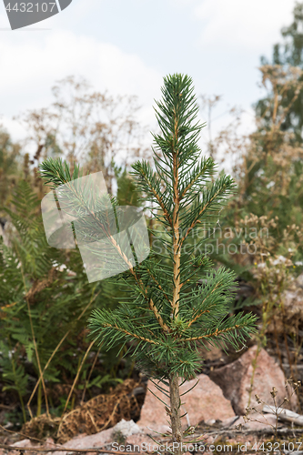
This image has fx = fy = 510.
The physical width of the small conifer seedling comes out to 18 centimetres.
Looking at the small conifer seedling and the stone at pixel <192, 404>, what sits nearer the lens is the small conifer seedling.
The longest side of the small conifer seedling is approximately 32 centimetres.
